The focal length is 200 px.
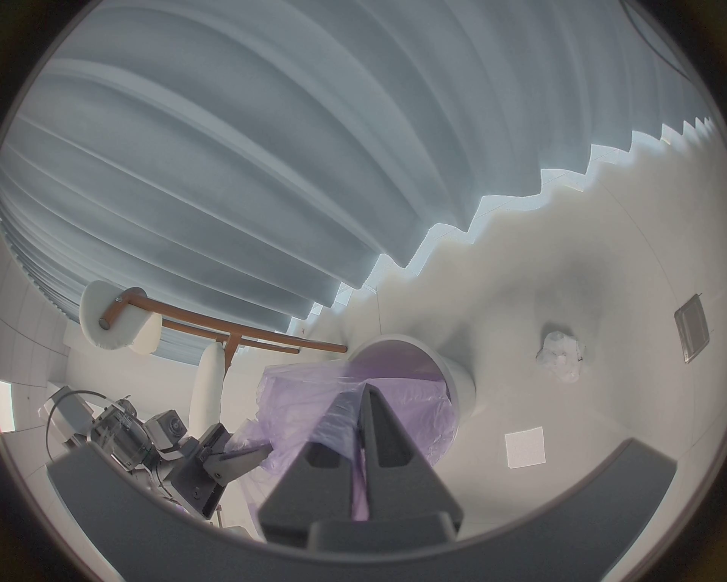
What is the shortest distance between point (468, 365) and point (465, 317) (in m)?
0.12

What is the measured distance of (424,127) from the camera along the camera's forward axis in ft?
0.94

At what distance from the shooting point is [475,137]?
327mm

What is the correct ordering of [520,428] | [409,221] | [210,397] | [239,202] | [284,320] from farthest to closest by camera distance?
1. [284,320]
2. [409,221]
3. [239,202]
4. [210,397]
5. [520,428]

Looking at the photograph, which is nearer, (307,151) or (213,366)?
(307,151)

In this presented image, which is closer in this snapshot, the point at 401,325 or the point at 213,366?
the point at 213,366

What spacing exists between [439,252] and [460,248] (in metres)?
0.07

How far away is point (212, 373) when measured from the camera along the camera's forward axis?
0.39 meters

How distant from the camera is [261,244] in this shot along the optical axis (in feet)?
1.91

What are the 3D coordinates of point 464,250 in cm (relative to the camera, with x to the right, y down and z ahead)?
(30.0, -12.7, 52.9)

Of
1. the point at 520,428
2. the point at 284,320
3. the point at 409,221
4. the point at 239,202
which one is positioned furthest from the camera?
the point at 284,320

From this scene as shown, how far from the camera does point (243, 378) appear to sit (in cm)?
125.0

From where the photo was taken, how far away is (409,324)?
0.58 m

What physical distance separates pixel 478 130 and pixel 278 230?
53.4cm

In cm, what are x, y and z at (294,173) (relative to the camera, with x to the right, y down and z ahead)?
(-13.0, -22.7, 32.5)

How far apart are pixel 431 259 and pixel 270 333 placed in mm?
540

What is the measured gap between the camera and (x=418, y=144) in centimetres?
30.0

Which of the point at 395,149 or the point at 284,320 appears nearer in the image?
the point at 395,149

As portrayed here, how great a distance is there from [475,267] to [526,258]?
0.14 meters

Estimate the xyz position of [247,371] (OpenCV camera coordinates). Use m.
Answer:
(-0.838, 0.569, 1.245)

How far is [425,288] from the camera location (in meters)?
0.58

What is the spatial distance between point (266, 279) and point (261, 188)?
0.31 metres

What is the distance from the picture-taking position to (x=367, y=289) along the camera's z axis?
29.55 inches
